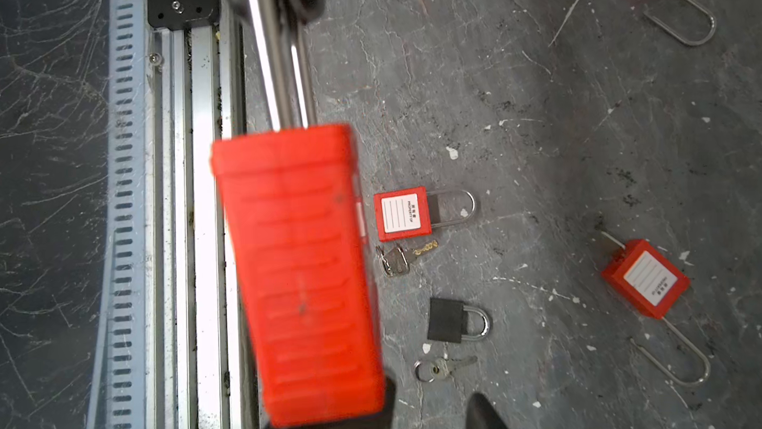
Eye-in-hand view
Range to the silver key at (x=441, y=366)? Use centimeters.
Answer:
29.5 centimeters
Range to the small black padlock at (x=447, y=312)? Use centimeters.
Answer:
29.2 centimeters
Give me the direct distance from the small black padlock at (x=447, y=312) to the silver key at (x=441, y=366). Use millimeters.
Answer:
44 millimeters
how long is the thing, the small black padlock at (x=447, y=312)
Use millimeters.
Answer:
53 millimeters
